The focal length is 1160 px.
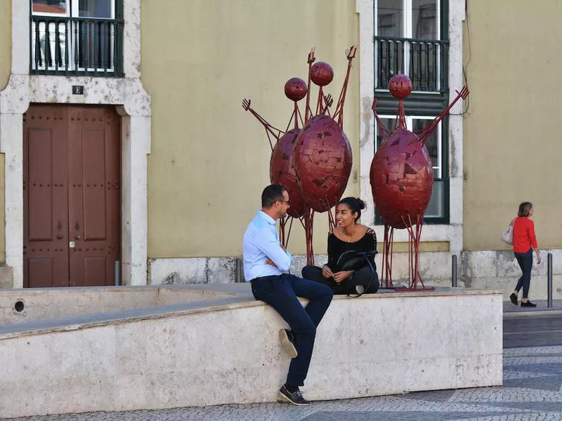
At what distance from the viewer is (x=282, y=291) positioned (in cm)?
923

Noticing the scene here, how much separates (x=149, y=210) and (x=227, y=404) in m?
9.48

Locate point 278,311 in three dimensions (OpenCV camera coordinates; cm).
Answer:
(-2, 81, 927)

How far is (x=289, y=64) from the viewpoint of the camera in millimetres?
19562

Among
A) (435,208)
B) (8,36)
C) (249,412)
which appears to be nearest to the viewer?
(249,412)

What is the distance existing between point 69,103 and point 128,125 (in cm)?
99

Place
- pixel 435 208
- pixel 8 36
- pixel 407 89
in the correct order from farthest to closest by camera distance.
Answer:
pixel 435 208, pixel 8 36, pixel 407 89

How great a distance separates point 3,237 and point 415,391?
9.08 meters

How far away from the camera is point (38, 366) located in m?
8.41

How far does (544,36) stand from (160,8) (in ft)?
25.3

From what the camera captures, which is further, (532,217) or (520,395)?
(532,217)

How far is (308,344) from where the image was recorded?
923cm

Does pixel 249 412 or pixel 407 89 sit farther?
pixel 407 89

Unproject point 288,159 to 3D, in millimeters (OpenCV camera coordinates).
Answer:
(79, -543, 12336)

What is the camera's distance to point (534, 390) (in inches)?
399

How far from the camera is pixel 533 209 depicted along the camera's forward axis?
2175 centimetres

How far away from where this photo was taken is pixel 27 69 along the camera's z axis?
1770cm

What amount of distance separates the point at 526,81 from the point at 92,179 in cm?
854

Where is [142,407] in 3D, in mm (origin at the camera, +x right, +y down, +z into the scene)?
(-1052, 1502, 8828)

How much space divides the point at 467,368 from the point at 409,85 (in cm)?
311

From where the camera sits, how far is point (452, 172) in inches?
828

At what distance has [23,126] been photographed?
1789 cm
